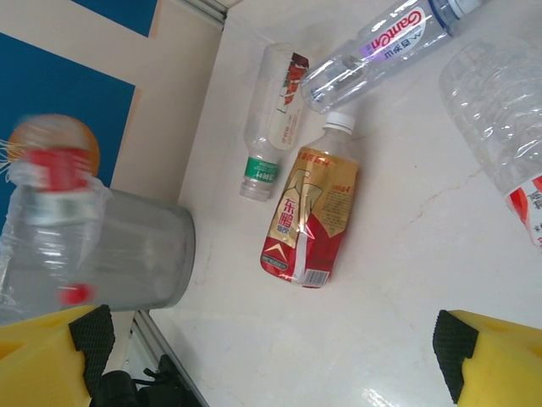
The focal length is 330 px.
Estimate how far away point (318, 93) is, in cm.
37.7
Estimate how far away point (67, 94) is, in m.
0.654
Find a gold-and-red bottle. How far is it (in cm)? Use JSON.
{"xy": [309, 216], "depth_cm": 33.0}
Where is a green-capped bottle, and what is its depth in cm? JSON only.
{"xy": [273, 119], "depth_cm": 41.7}
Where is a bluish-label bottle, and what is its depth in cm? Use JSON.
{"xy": [381, 42], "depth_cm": 30.5}
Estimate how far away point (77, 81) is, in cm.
66.0
